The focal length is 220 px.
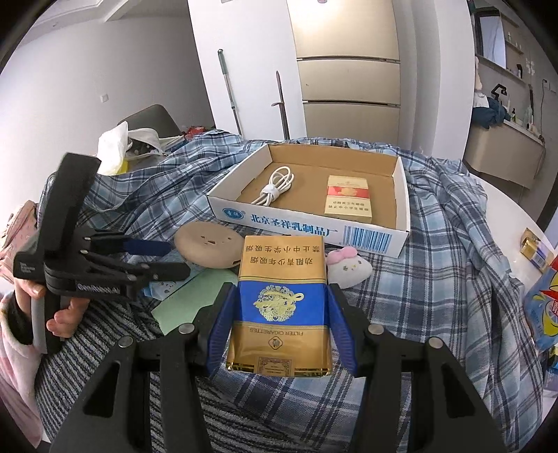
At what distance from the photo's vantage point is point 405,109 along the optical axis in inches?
47.04

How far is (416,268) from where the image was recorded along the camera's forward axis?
0.191 meters

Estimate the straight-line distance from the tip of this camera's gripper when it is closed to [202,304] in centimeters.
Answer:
9.3

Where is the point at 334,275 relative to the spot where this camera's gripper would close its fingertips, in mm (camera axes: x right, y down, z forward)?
(48, 1, 49)

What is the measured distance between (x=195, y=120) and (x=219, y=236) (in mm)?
3467

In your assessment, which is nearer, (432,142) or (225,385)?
(225,385)

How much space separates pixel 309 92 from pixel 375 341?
116.8 cm

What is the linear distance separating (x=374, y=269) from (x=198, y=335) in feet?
0.601

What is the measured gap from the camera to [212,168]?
15.76 inches

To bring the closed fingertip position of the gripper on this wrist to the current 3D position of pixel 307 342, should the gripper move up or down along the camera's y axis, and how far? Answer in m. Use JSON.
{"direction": "down", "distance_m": 0.018}

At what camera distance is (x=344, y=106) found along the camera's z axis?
930mm

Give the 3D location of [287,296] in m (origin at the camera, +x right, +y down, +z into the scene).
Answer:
(0.005, 0.034, 0.110)

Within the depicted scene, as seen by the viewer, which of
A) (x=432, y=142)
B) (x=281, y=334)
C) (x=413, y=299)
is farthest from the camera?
(x=432, y=142)

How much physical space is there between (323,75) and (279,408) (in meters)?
1.190

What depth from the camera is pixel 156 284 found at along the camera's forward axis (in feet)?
0.605

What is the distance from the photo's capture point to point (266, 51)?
1157mm

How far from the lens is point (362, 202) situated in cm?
24.3

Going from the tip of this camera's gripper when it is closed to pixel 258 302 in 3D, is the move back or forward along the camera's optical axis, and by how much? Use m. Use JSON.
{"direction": "back", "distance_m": 0.020}

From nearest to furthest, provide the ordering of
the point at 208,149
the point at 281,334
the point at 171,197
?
1. the point at 281,334
2. the point at 171,197
3. the point at 208,149

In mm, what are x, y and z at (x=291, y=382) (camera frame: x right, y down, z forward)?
(10, 116, 136)

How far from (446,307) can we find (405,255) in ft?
0.254

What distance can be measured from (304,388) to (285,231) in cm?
16.6

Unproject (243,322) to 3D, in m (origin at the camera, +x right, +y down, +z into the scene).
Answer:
(-0.018, 0.047, 0.104)

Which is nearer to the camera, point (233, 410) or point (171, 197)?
point (233, 410)

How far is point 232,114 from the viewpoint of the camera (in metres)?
1.627

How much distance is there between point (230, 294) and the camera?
0.338ft

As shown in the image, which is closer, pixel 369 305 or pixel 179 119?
pixel 369 305
